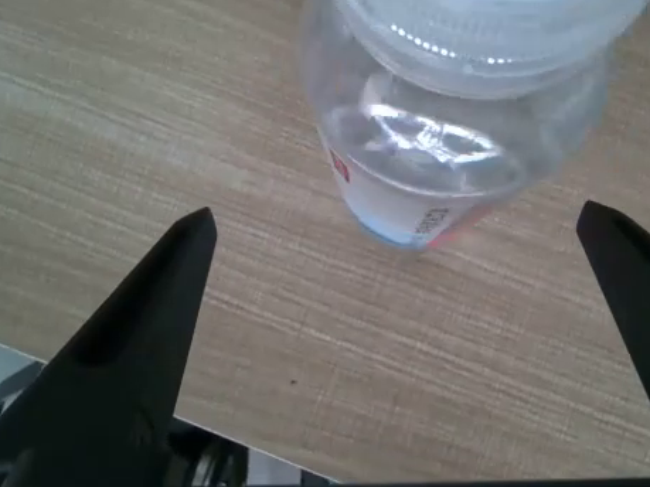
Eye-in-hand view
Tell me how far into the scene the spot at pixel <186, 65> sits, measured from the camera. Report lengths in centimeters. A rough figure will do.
26 centimeters
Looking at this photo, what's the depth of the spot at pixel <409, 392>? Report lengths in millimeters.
230 millimeters
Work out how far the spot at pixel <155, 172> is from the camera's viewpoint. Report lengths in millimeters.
253 millimeters
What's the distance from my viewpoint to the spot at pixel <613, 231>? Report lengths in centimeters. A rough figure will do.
10 centimeters
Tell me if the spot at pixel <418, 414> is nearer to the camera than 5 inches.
No
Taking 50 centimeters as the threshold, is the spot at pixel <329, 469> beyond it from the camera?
No
